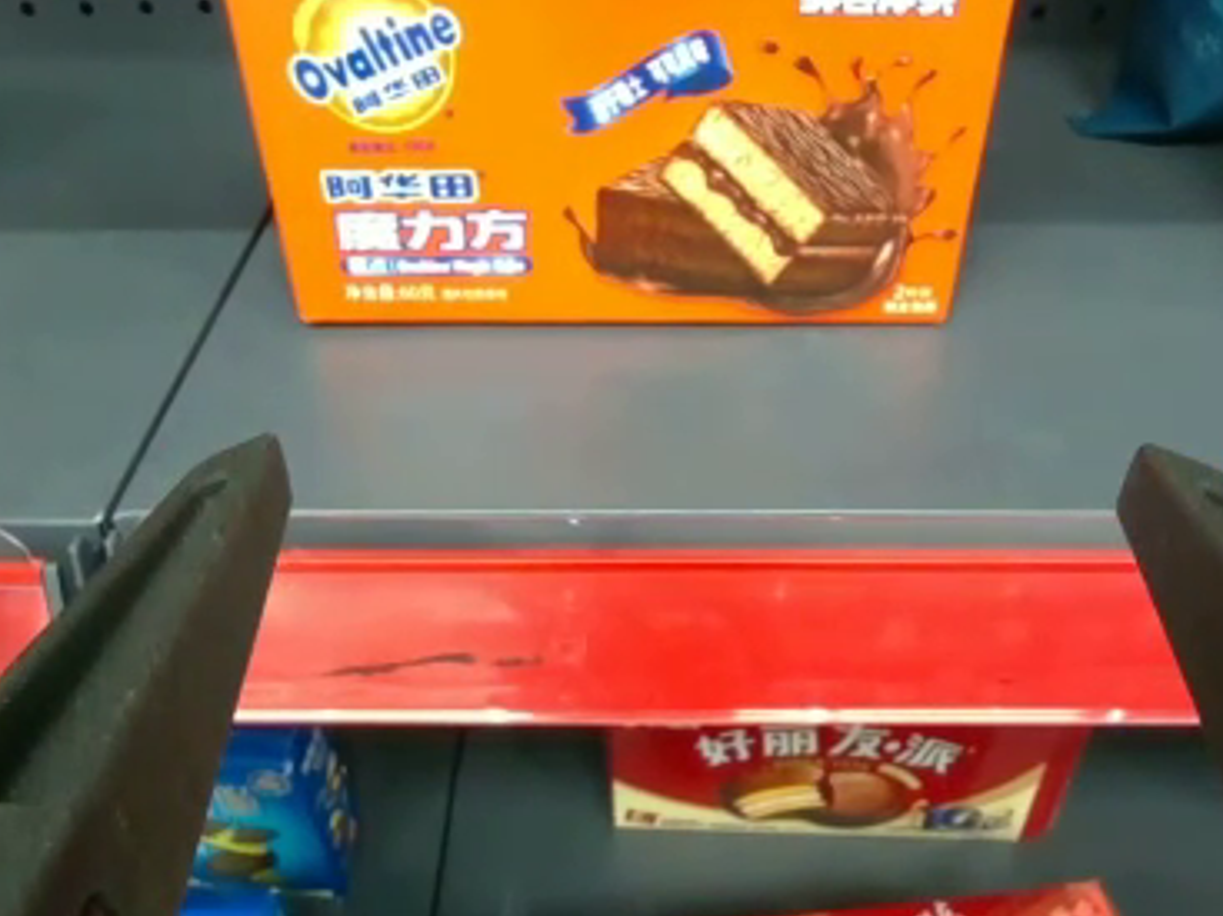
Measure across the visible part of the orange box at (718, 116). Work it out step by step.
Actual span: about 18.4 cm
Edges: (254, 116), (988, 116)
Span in pixels = 988 - 254 = 734 px
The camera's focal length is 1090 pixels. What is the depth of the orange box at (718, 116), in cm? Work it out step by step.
Depth = focal length * actual span / span in pixels = 1090 * 18.4 / 734 = 27.3 cm
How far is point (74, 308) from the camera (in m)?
0.309
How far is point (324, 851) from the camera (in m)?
0.594
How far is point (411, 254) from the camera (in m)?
0.293
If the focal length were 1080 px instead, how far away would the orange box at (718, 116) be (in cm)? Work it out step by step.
Depth = focal length * actual span / span in pixels = 1080 * 18.4 / 734 = 27.1 cm
